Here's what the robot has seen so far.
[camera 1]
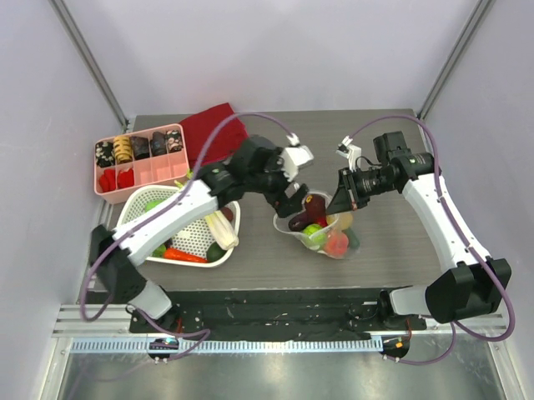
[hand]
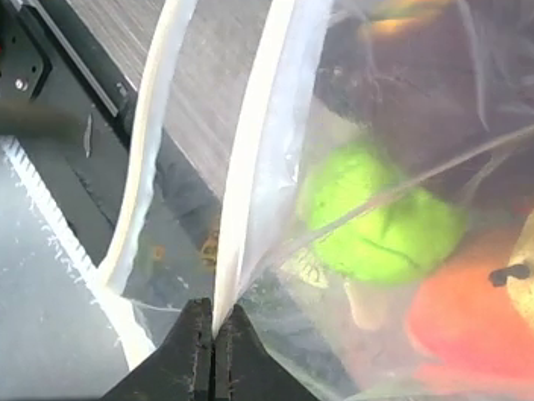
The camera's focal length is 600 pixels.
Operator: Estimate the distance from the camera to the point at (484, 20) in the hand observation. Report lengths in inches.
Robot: Approx. 11.4 inches
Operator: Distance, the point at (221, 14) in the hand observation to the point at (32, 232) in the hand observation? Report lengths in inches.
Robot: Approx. 11.6 inches
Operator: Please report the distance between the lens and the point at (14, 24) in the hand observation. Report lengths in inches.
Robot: Approx. 21.1 inches
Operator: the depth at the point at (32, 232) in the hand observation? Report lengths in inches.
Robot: Approx. 22.2 inches
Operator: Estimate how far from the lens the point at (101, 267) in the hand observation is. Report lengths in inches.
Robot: Approx. 17.9 inches
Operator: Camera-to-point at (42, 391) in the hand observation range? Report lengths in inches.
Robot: Approx. 23.0 inches
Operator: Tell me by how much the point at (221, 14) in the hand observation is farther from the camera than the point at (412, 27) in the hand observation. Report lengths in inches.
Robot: Approx. 8.3 inches
